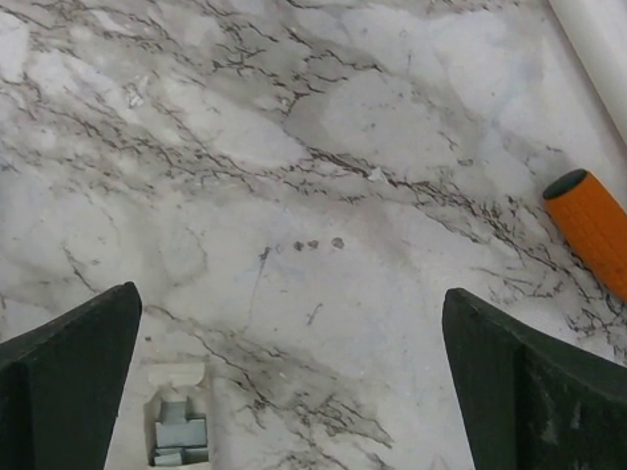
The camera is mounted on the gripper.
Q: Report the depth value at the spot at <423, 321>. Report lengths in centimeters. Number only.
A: 25.3
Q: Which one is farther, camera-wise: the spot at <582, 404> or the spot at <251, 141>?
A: spot at <251, 141>
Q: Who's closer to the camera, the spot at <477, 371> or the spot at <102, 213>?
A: spot at <477, 371>
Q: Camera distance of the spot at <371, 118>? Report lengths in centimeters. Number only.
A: 25.2
